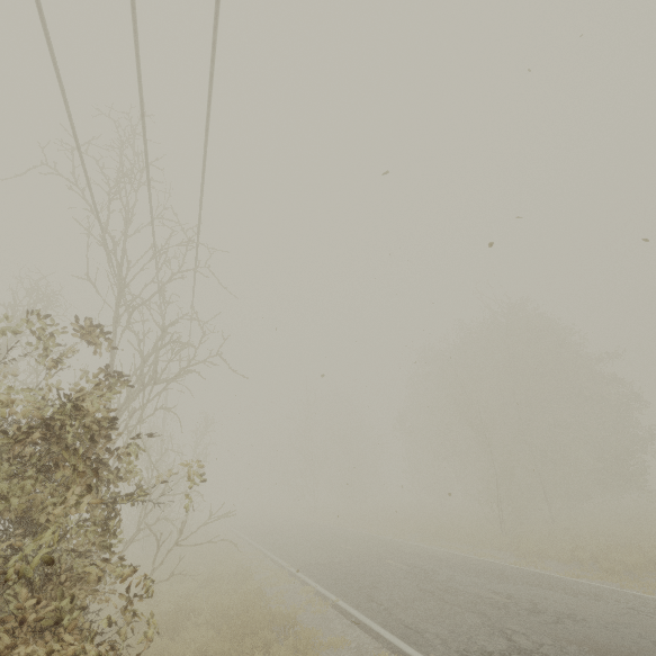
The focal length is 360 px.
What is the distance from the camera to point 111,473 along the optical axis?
14.8 ft

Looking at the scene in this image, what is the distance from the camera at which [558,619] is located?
318 inches

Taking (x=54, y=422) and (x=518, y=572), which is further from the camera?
(x=518, y=572)

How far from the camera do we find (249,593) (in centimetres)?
985

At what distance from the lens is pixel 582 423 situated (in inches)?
1061

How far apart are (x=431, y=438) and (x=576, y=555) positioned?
2359 cm

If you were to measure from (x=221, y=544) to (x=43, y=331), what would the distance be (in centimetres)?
2439

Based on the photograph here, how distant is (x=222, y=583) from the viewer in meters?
12.1

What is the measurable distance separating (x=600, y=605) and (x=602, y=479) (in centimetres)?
2171

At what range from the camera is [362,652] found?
7.64 m

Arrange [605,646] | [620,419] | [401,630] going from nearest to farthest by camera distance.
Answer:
[605,646], [401,630], [620,419]

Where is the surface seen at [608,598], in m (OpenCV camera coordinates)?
(7.35, 7.15, 9.38)

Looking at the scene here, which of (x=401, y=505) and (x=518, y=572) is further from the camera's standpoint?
(x=401, y=505)

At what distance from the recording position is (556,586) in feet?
34.4

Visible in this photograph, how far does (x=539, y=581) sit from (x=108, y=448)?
43.6 ft

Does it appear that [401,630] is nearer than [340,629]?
Yes

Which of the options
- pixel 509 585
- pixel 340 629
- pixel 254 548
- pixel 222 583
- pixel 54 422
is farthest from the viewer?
pixel 254 548

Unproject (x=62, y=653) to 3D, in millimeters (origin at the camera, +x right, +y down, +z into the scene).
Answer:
(-1975, 2428, 2547)

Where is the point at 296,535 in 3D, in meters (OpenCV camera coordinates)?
(-2.15, 14.09, 23.76)

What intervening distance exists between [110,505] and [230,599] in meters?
8.93

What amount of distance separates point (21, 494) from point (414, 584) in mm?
12008
